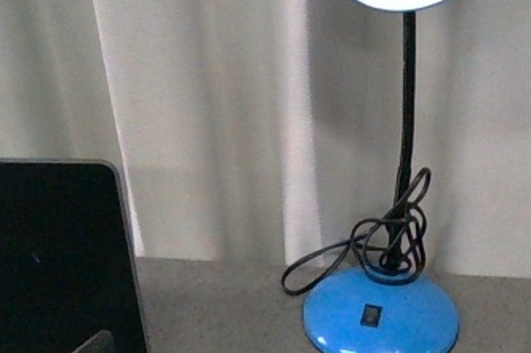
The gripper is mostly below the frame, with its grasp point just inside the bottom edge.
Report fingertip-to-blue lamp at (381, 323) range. 44.4 cm
